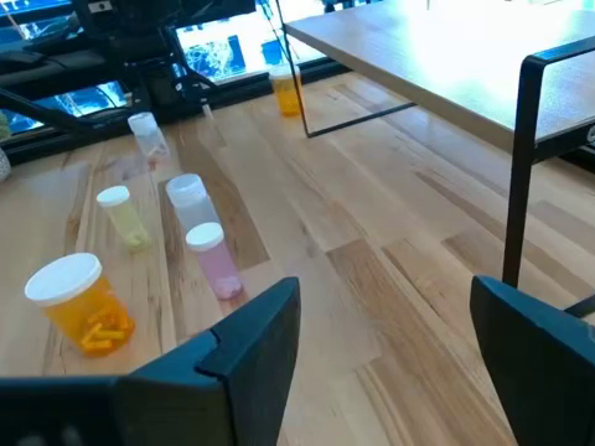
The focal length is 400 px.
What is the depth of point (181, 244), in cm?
39.3
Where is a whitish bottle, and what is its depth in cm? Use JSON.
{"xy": [187, 197], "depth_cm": 35.8}
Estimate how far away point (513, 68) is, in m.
0.239
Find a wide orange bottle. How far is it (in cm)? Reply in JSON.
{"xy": [79, 304], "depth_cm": 26.4}
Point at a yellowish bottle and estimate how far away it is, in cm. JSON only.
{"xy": [123, 217], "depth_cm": 37.3}
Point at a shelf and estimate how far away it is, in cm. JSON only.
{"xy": [470, 56], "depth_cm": 27.1}
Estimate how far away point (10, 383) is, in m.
0.035
